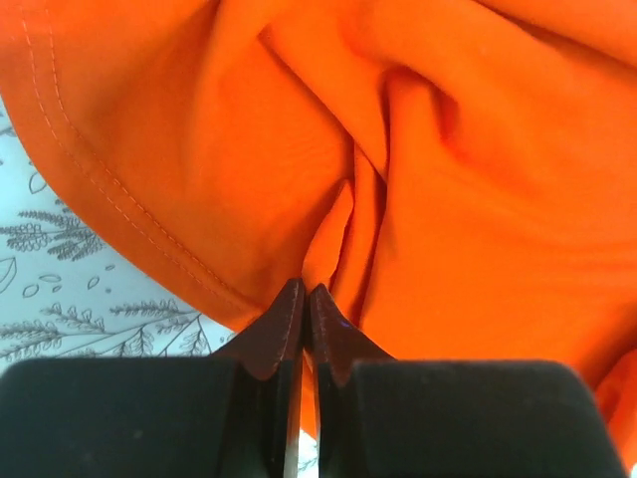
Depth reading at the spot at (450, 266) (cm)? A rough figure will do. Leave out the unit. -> 17
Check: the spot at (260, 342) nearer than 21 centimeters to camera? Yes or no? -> yes
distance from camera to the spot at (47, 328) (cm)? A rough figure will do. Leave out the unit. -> 15
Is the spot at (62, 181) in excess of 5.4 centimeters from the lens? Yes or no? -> yes
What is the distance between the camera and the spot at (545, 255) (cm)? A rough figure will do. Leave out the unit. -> 18
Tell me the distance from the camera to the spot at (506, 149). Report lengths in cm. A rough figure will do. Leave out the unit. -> 15
